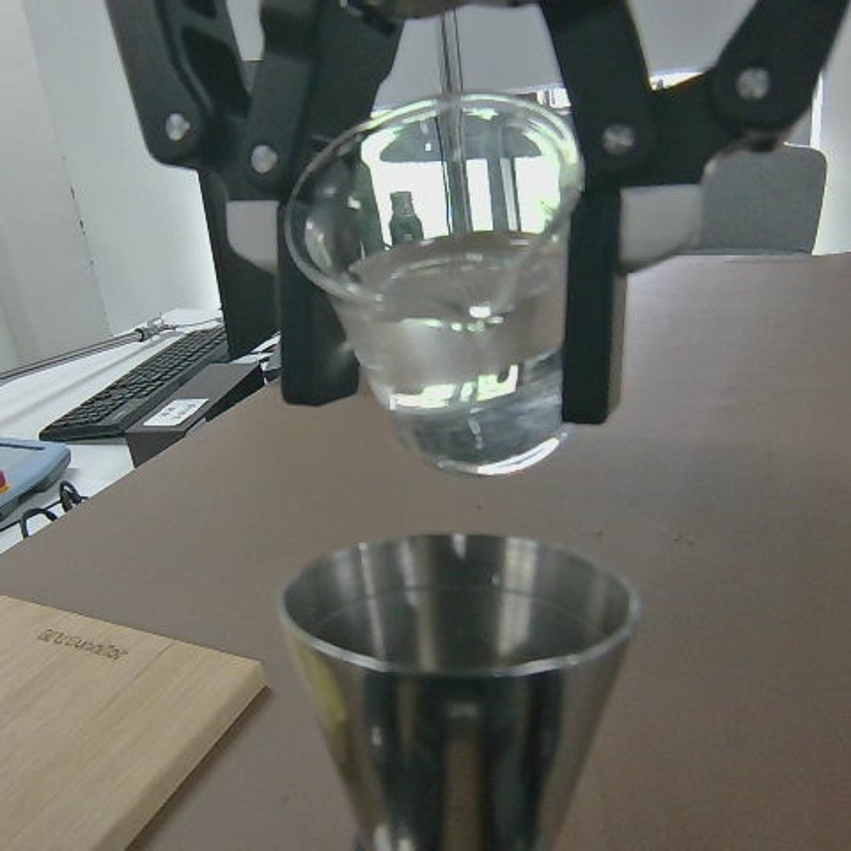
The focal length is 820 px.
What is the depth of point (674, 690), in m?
0.432
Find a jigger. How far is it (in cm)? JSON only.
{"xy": [456, 656], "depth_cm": 26.5}
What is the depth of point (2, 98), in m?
2.181
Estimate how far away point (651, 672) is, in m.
0.447
